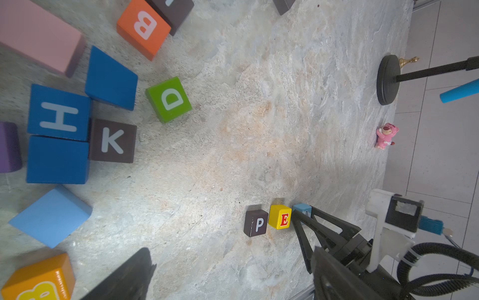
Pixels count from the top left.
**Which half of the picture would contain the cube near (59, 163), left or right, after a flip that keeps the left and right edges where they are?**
left

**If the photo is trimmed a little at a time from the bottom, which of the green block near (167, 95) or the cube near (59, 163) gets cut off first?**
the cube

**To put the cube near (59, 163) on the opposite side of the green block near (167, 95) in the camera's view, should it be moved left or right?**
right

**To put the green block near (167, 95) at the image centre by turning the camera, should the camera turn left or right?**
left

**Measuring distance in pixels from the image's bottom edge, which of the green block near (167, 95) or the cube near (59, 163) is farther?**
the green block

